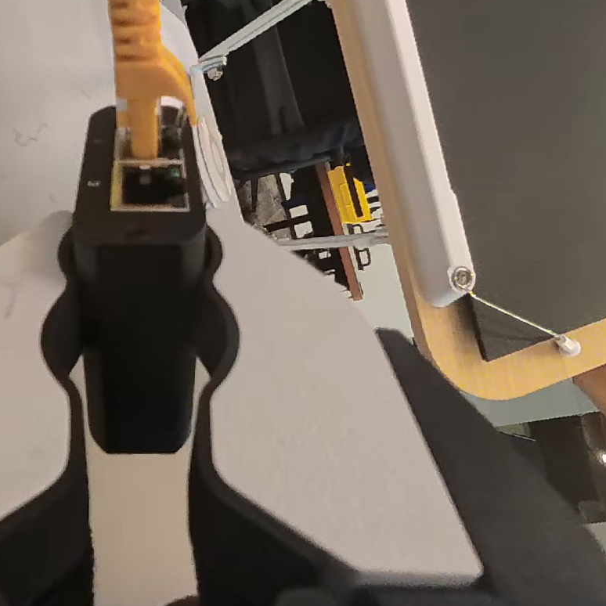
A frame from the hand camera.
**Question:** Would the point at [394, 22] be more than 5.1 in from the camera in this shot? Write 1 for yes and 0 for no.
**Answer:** 1

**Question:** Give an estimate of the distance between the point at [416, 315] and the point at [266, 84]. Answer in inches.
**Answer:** 58.0 in

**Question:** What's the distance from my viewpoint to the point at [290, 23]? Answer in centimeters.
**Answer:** 169.6 cm

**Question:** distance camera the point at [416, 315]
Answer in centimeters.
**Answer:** 35.8 cm

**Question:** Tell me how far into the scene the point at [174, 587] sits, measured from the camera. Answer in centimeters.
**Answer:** 22.9 cm

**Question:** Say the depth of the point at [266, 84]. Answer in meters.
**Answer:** 1.694 m

